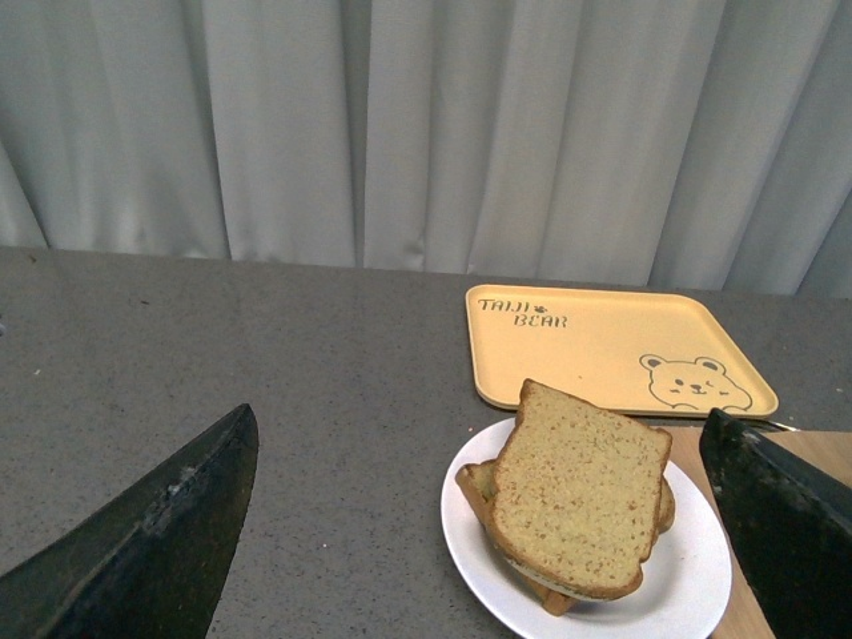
<question>Before grasping the plate near <679, 602>, what lateral and vertical alignment move is needed?</question>
<answer>15.3 cm right and 24.9 cm down</answer>
<question>How far should I advance the hand so its fingertips are level with the plate near <679, 602>?</question>
<answer>12.4 cm</answer>
